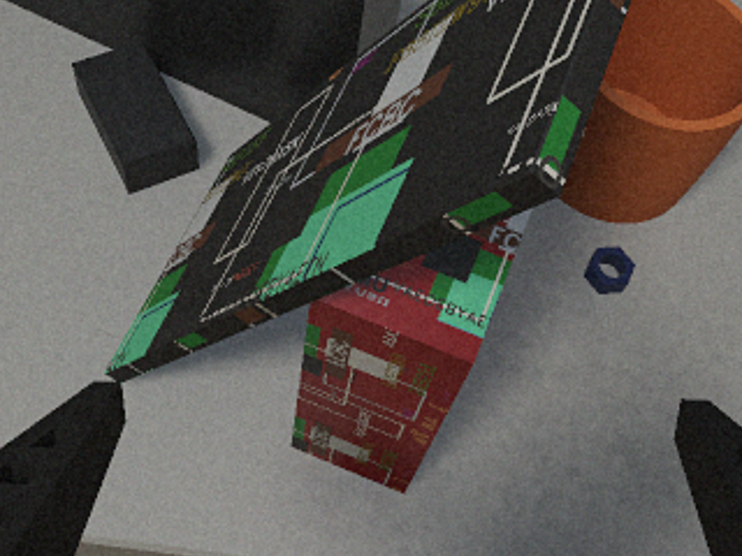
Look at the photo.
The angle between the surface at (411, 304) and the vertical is 90°.
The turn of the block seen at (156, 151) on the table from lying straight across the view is 62°.
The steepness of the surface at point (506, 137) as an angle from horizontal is 62°.
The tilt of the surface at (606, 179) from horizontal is 88°.
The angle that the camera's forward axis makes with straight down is 28°.
